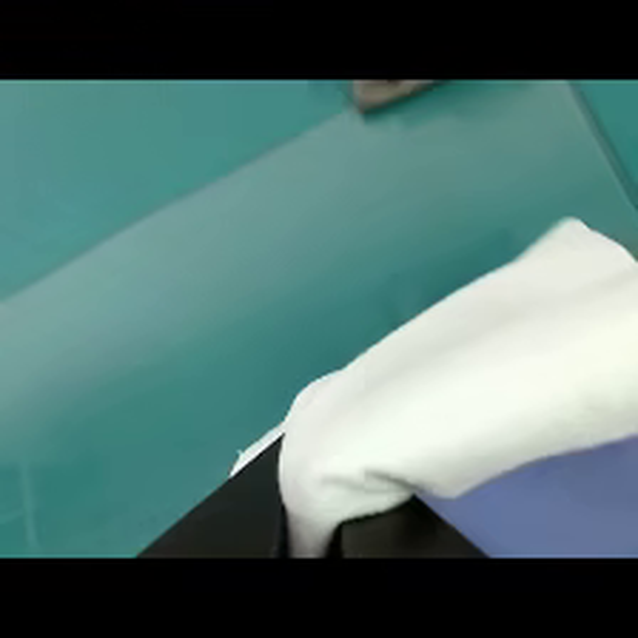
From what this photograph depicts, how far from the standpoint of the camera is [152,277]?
559 mm

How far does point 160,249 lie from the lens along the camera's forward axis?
0.56m

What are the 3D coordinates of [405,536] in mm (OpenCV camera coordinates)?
(21, 30, 109)

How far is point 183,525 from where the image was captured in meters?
0.12

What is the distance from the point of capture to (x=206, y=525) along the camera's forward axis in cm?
11.5

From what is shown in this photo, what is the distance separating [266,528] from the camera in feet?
0.39

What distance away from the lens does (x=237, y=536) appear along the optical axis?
11.0cm

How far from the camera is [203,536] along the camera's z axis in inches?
4.36

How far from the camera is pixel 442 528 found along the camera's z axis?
0.11m

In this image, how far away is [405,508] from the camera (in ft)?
0.39
